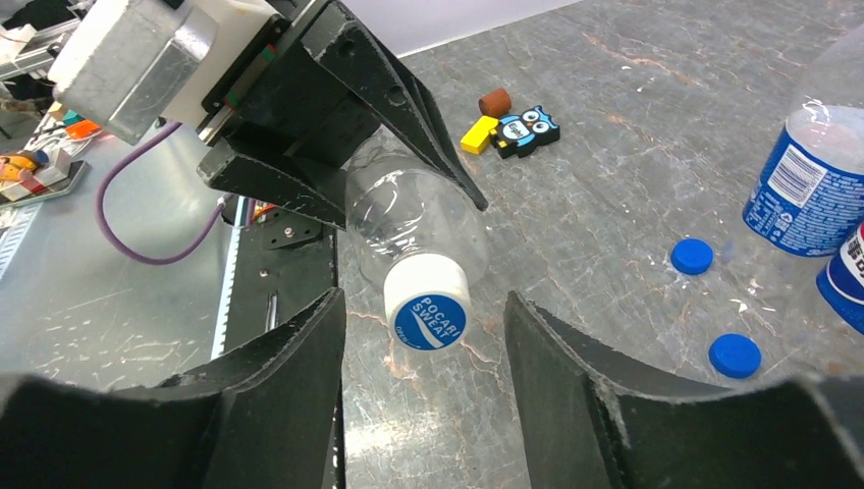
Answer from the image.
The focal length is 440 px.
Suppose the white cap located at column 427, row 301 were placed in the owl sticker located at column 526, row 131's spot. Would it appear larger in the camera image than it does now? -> no
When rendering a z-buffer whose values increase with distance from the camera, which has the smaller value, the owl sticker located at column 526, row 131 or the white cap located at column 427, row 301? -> the white cap
